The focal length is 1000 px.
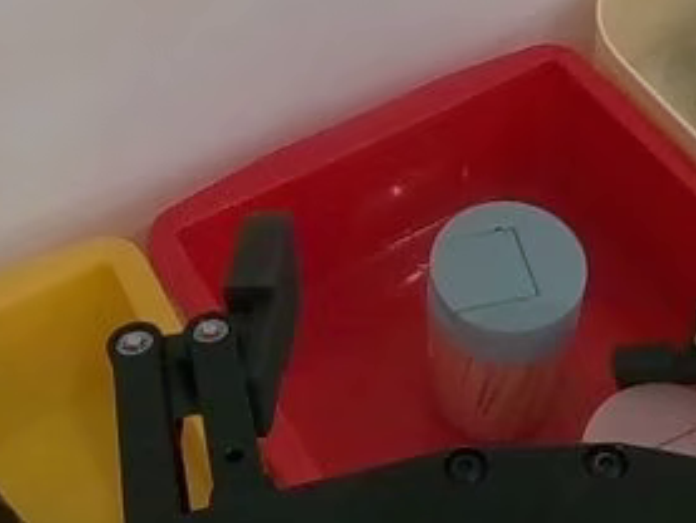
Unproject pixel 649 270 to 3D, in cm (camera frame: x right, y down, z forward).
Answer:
(12.1, 0.4, 39.0)

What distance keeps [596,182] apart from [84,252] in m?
0.196

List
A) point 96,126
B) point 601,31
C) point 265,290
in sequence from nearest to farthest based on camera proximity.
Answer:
point 265,290 < point 96,126 < point 601,31

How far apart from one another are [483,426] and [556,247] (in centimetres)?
7.6

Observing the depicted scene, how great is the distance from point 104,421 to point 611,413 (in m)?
0.191

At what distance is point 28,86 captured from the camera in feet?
1.038

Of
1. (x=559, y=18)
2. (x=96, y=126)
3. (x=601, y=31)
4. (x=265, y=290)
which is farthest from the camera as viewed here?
(x=559, y=18)

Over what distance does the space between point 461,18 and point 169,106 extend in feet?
0.391

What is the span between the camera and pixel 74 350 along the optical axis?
14.36 inches

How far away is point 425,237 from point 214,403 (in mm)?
284

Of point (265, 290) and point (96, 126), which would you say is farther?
point (96, 126)

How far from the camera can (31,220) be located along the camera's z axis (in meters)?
0.357

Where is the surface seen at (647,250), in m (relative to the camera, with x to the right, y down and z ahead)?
(0.119, -0.004, 0.385)

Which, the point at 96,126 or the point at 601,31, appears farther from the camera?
the point at 601,31

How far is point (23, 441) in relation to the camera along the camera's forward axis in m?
0.381

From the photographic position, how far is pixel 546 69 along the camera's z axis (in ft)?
1.269

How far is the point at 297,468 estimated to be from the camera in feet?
0.969

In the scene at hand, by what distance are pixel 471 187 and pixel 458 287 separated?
117 millimetres

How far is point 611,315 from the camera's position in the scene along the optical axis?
0.392 m

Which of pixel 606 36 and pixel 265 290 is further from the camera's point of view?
pixel 606 36

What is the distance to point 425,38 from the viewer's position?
38.4cm

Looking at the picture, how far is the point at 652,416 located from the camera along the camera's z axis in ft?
0.919

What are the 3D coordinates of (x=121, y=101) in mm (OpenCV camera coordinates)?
(-74, -53, 337)
